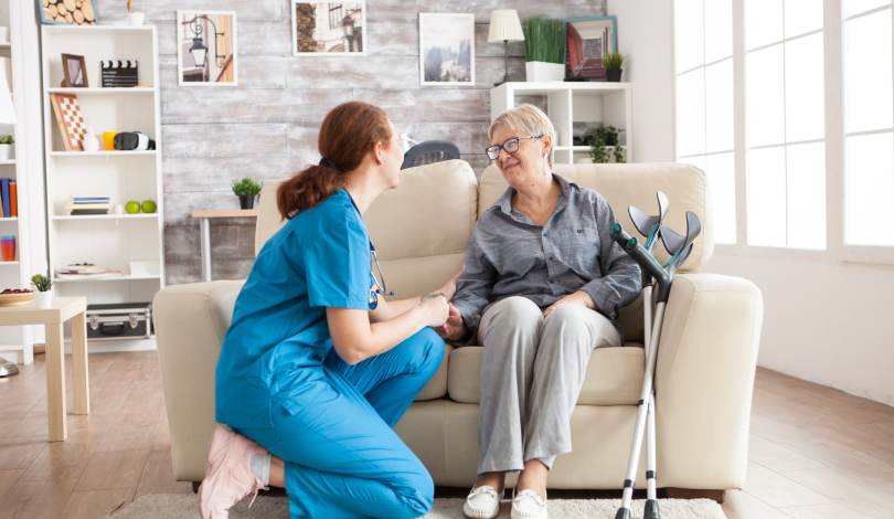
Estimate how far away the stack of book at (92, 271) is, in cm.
434.6
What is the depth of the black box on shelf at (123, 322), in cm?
430.1
